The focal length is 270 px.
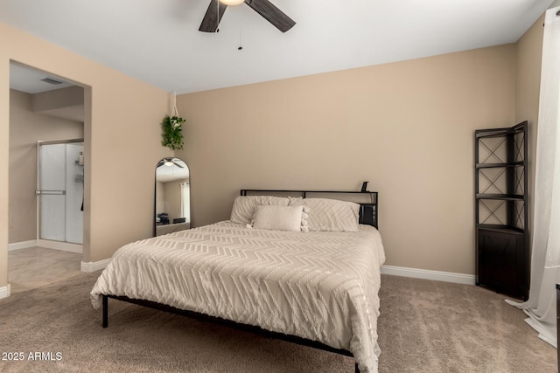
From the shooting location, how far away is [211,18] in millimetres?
2117

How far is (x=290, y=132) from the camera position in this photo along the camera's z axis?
385 centimetres

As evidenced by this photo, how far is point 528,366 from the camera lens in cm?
162

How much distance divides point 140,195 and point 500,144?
467cm

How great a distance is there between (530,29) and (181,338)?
13.4 ft

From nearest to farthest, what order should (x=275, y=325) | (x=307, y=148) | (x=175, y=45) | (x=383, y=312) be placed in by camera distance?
(x=275, y=325)
(x=383, y=312)
(x=175, y=45)
(x=307, y=148)

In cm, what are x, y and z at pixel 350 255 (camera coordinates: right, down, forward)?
(48, 47, 184)

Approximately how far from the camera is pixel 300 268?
1.57 m

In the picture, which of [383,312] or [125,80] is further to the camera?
[125,80]

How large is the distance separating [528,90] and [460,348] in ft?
8.07

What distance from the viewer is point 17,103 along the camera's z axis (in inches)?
178

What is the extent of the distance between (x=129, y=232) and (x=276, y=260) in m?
3.05

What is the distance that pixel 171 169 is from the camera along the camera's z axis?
4.47 metres

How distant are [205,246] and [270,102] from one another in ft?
8.48

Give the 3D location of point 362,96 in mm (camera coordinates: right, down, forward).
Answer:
(1055, -1150, 3469)

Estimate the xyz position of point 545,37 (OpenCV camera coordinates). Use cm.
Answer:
(208, -117, 213)

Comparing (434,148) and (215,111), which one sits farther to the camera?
(215,111)

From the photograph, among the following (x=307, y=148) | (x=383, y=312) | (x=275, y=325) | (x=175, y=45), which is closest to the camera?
(x=275, y=325)

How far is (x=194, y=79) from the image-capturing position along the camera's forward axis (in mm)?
3982

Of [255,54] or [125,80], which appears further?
[125,80]

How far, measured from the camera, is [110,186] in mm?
3627

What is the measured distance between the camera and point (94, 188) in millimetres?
3424

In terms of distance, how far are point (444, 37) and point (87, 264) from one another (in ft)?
15.8
